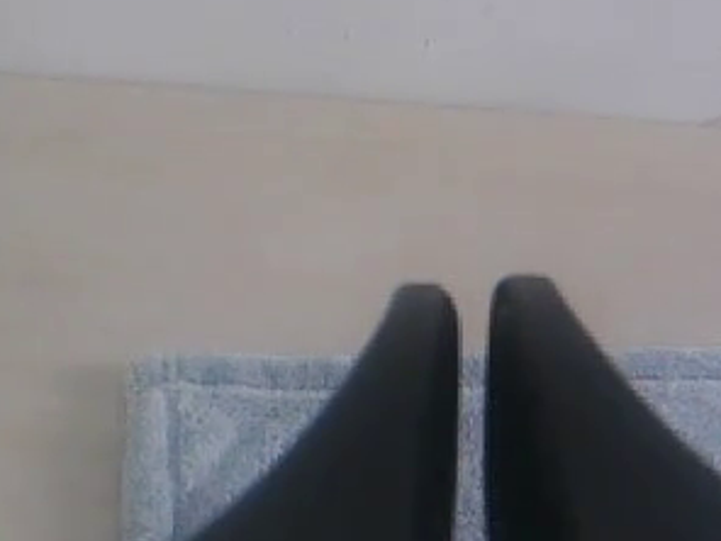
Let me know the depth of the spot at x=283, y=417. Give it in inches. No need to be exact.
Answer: 21 inches
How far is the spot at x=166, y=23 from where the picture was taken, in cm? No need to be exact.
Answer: 74 centimetres
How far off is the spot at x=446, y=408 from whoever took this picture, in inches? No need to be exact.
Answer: 4 inches
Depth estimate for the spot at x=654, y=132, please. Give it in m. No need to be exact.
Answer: 0.80 metres
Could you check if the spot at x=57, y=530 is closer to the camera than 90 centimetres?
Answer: yes
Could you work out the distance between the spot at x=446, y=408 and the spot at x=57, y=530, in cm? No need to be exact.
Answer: 43 centimetres
